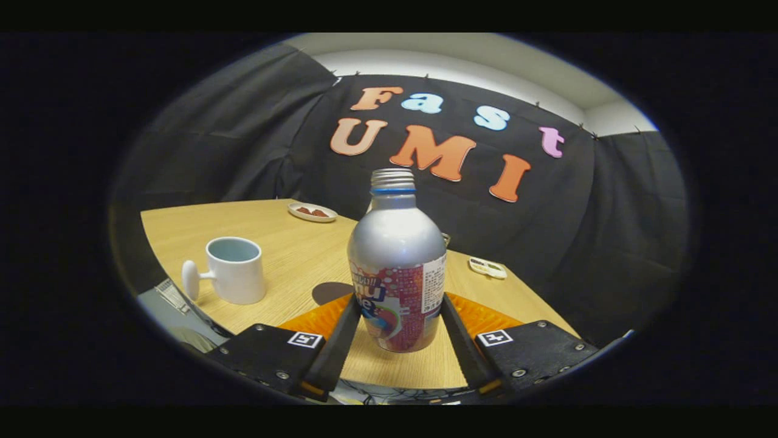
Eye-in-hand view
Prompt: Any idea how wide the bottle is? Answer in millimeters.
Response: Around 62 mm.

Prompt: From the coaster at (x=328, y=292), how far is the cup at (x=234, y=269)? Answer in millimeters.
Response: Around 187 mm.

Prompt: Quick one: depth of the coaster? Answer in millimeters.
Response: Around 312 mm.

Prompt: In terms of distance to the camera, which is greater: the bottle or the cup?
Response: The cup.

